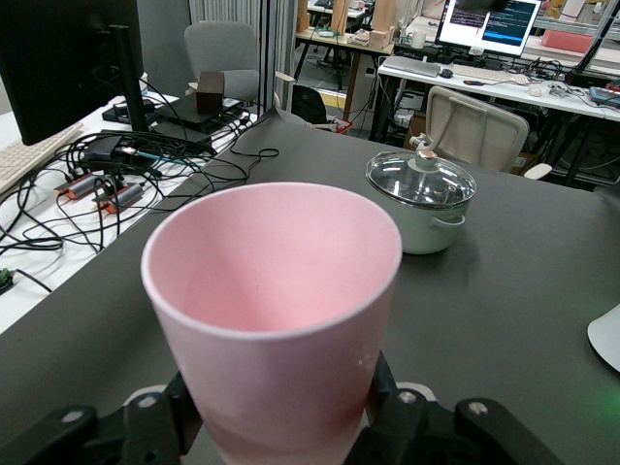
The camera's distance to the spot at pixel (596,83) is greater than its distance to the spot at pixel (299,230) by 212.5cm.
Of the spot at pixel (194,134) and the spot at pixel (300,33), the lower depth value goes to the spot at pixel (194,134).
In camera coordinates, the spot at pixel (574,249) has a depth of 90.8cm.
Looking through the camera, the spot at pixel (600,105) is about 202.4cm away.
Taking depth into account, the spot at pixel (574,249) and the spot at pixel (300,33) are 224.4cm apart.
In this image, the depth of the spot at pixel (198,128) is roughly 115.5cm.
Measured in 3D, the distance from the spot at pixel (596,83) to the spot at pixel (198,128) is 242.5cm.
